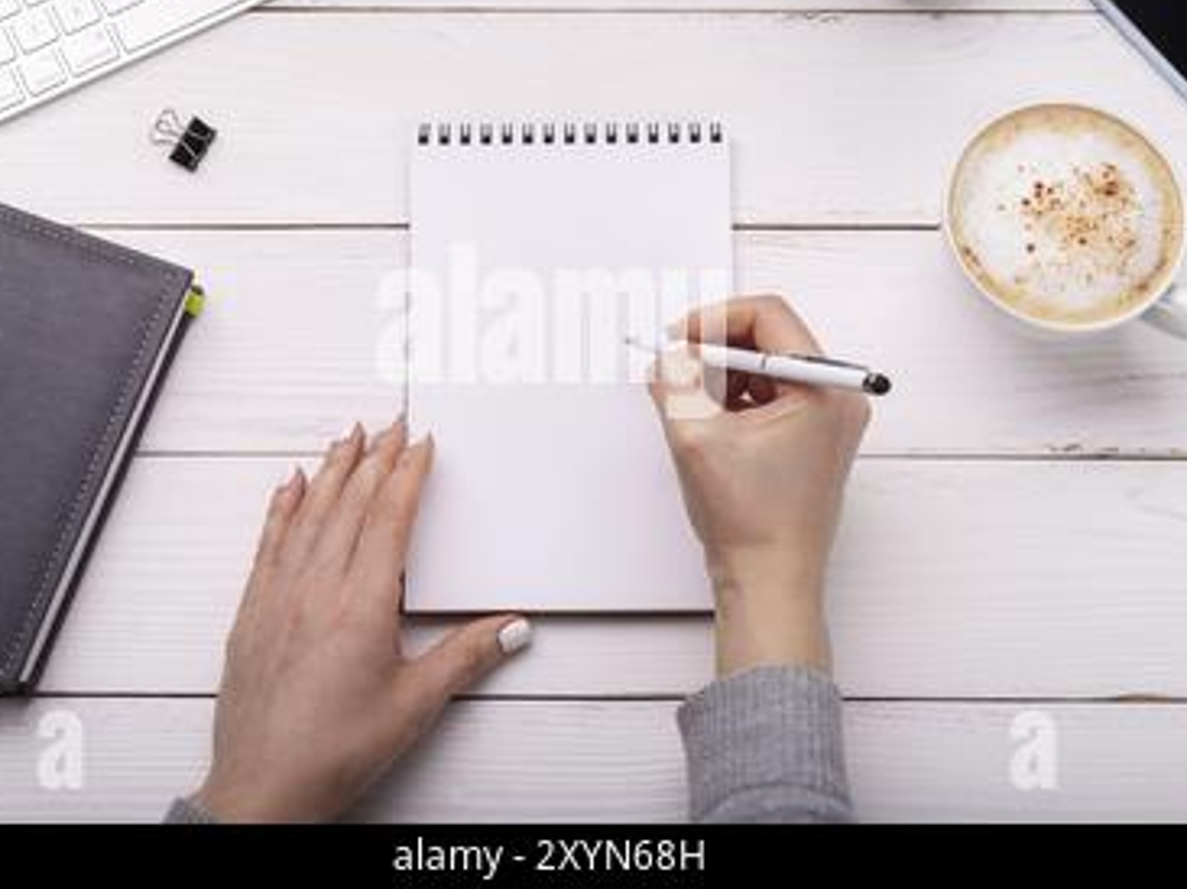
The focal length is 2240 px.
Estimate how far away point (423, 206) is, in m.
0.976
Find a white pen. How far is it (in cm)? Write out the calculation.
Position in the image: (789, 368)
Edges: (627, 342), (890, 384)
Span in the image = sqrt((890 - 627)^2 + (384 - 342)^2) = 266 px
Actual span: about 10.7 cm
Depth = focal length * actual span / span in the image = 2240 * 10.7 / 266 = 90.1 cm
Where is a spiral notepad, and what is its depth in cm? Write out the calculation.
Position in the image: (556, 358)
Edges: (536, 605), (575, 124)
Span in the image = sqrt((575 - 536)^2 + (605 - 124)^2) = 483 px
Actual span: about 20.7 cm
Depth = focal length * actual span / span in the image = 2240 * 20.7 / 483 = 96.0 cm
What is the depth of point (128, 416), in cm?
94.9
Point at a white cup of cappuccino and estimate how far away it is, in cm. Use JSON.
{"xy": [1075, 225], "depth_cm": 93.8}
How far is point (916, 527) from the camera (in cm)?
95.7
